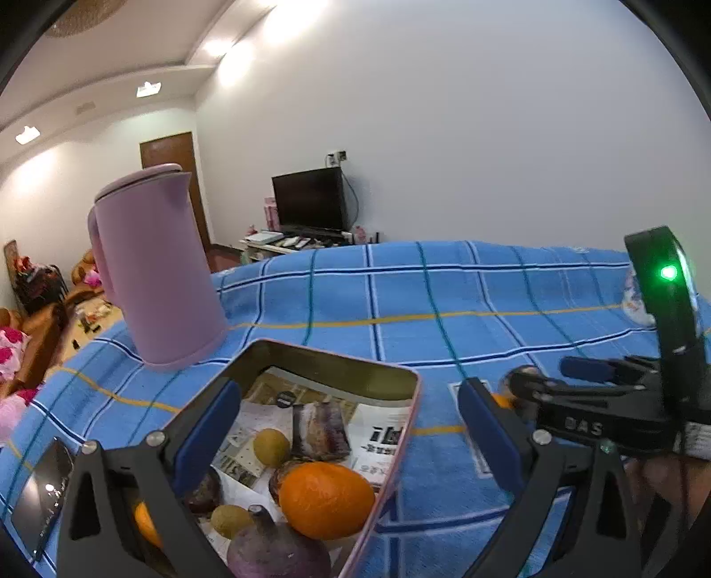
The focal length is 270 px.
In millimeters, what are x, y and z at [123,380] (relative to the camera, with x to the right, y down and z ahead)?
(-283, 97, 244)

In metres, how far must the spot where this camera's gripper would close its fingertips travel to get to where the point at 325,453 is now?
0.061

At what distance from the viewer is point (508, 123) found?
90.3 centimetres

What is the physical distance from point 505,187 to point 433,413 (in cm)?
129.5

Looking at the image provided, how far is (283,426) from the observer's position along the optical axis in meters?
0.199

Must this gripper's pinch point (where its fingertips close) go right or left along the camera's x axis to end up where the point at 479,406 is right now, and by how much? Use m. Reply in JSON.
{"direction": "right", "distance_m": 0.051}

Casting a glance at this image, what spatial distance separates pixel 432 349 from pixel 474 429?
181 mm

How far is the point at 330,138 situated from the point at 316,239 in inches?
29.61

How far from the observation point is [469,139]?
1.084 m

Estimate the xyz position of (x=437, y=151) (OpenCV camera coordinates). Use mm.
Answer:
(476, -813, 1233)

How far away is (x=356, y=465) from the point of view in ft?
0.536

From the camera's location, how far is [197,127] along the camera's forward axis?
307.8 cm

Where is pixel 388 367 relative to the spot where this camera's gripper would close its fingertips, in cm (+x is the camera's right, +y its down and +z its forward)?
(2.9, 1.0, 5.6)

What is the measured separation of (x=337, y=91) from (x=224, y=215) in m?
2.482

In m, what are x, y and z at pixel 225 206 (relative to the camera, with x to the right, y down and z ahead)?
(-1.610, -1.285, 3.164)

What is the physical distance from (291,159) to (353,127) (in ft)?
2.372

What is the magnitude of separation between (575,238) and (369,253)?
1.185m

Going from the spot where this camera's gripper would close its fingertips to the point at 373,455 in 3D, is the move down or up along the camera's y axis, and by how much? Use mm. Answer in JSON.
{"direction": "down", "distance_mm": 71}

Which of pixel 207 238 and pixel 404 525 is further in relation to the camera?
pixel 207 238

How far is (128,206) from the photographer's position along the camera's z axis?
0.627ft

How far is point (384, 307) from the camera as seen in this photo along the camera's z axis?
0.332m

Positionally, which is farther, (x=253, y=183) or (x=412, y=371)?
(x=253, y=183)

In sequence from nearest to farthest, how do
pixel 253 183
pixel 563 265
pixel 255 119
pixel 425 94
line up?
pixel 563 265
pixel 425 94
pixel 255 119
pixel 253 183

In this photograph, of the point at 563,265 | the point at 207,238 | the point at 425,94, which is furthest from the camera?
the point at 207,238

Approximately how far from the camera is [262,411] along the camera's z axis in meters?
0.212

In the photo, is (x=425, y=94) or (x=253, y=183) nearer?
(x=425, y=94)

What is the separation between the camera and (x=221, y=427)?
88mm
